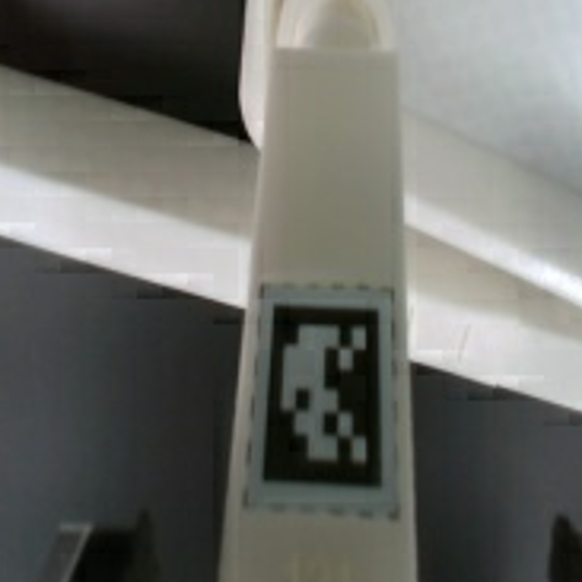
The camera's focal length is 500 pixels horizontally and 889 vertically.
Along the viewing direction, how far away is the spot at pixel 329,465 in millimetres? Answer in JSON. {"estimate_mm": 88}
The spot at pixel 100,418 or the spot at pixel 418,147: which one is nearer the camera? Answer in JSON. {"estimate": "spot at pixel 418,147"}
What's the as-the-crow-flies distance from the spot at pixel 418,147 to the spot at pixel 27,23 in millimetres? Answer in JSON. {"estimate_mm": 145}
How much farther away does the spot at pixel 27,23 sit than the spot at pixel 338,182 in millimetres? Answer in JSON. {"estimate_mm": 82}
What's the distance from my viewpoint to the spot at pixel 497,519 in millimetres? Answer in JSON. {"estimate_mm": 277}
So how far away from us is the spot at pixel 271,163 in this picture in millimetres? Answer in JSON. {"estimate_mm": 113}
